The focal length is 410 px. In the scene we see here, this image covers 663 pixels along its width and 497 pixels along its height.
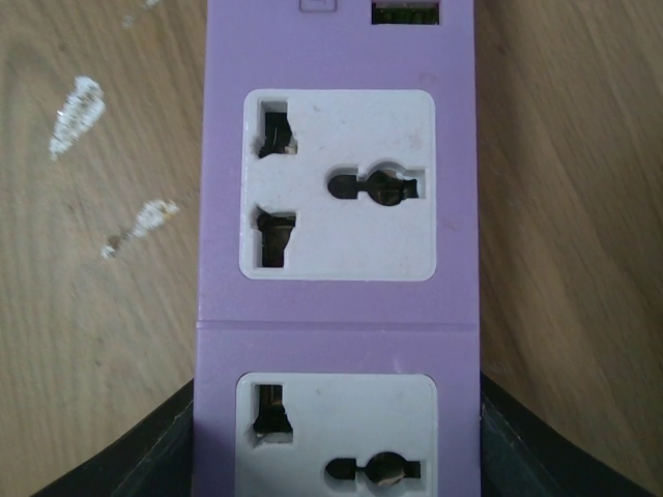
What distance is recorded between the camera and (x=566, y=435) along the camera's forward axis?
0.315 ft

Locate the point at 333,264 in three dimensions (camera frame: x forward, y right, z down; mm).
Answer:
(68, 0, 2)

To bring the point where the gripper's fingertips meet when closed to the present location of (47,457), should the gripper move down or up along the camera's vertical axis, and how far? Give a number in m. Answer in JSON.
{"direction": "down", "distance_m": 0.018}

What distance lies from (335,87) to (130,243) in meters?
0.065

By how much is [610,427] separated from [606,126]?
7.3 centimetres

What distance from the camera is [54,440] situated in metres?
0.099

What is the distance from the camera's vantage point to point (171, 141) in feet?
0.337

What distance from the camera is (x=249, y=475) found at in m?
0.066

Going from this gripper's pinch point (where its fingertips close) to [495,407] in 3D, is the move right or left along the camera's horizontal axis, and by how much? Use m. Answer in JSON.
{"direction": "right", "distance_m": 0.027}

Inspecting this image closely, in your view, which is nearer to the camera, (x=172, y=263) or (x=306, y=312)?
(x=306, y=312)

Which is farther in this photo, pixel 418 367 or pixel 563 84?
pixel 563 84

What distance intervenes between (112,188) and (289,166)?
58 mm

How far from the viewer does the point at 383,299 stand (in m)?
0.068

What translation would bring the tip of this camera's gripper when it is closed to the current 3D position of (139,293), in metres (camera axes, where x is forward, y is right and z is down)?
(0.005, -0.049, -0.022)

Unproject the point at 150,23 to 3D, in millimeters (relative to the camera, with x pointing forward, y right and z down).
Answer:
(105, -48, -59)

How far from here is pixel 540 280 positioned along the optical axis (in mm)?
98

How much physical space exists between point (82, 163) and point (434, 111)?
0.289 feet

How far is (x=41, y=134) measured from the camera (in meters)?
0.104

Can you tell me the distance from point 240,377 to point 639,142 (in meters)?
0.108

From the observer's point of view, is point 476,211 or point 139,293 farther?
point 139,293

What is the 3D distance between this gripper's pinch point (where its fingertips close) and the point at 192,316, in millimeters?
39

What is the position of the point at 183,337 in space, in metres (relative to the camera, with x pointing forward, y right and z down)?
(0.100, -0.037, 0.021)

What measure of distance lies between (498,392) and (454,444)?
0.040 ft

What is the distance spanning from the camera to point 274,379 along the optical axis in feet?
0.220

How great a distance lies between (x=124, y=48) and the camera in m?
0.104
